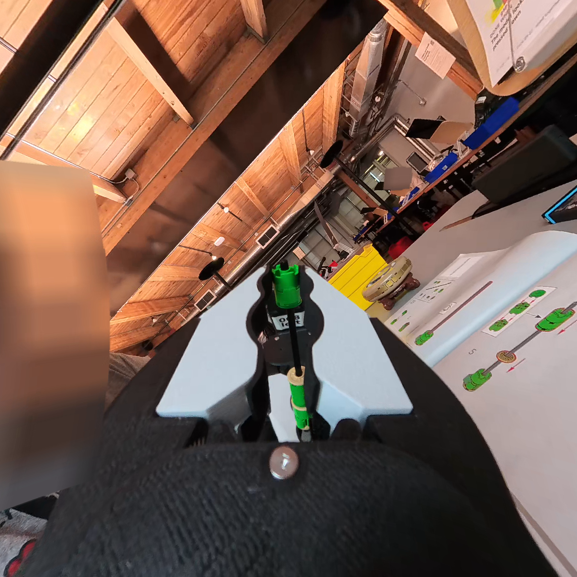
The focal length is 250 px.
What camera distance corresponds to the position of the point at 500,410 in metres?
0.141

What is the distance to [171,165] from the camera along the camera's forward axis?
3071 millimetres

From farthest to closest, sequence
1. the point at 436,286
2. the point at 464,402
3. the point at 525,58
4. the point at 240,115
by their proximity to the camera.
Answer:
the point at 240,115 → the point at 436,286 → the point at 525,58 → the point at 464,402

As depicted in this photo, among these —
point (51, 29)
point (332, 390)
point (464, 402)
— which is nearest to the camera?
point (332, 390)

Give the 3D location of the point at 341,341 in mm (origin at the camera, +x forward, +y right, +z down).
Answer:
(84, 18, 18)

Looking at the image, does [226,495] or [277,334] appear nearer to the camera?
[226,495]

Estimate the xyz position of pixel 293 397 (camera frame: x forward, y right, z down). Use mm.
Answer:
(177, 4, 79)

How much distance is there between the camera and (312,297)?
0.347 feet

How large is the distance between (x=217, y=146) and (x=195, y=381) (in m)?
3.505

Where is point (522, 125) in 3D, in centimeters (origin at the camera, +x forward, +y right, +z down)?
(172.5, 162.0, -112.3)

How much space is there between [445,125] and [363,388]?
2.720 metres

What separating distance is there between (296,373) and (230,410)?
0.115m

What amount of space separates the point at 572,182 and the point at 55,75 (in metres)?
3.010

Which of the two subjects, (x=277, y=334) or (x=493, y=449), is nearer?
(x=493, y=449)

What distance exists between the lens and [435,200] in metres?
4.076

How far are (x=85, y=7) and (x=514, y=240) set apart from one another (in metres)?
2.571

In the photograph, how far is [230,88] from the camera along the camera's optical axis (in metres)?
2.942

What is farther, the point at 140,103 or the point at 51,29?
the point at 140,103

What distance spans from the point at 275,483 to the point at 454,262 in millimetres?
426

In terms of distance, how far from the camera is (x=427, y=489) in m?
0.046

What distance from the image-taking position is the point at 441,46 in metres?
2.628

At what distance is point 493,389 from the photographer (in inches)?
6.06

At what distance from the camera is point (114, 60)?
2.191 m
